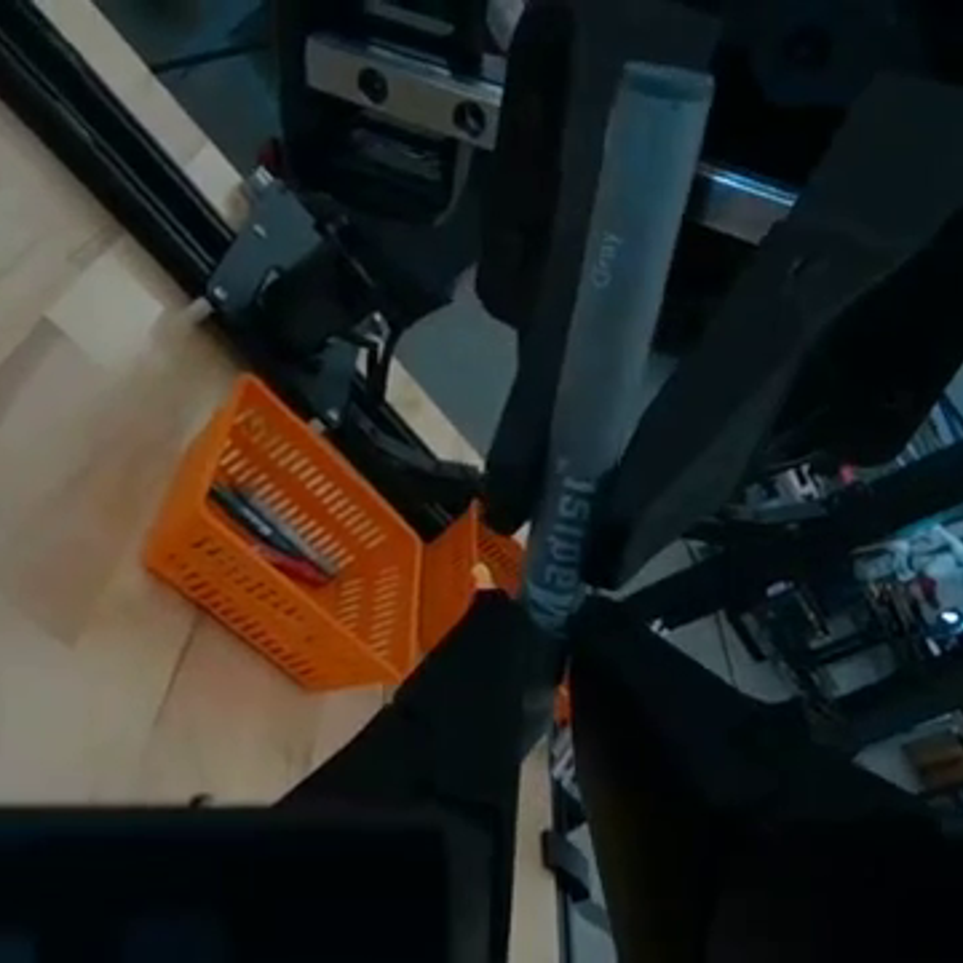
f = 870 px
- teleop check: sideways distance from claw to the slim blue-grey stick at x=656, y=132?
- Right 0.7cm
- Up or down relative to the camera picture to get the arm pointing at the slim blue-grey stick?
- Up
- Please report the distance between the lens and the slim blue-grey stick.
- About 8.0cm
